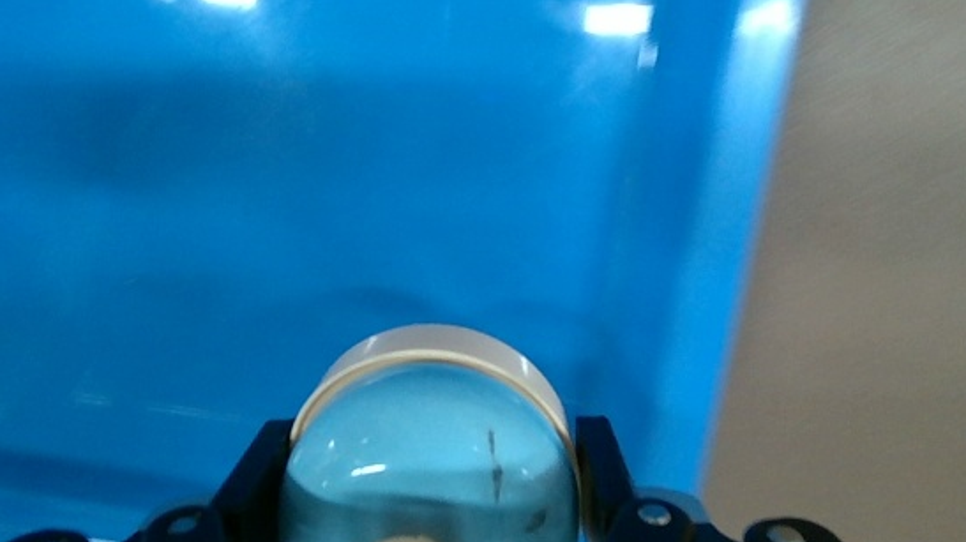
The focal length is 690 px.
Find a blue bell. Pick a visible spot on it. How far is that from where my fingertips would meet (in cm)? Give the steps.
Where the fingertips would meet: at (435, 445), depth ~ 16.4 cm
Blue bell: at (433, 488), depth ~ 11.9 cm
Forward = object depth - fingertip depth = 11.9 - 16.4 = -4.5 cm
Right of the fingertips ~ 0.3 cm
Down from the fingertips ~ -0.9 cm
Total distance = sqrt(forward**2 + right**2 + down**2) = sqrt((-4.5)**2 + 0.3**2 + (-0.9)**2) = 4.6 cm
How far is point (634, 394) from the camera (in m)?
0.17
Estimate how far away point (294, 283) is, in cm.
18.9
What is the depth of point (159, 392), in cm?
19.8
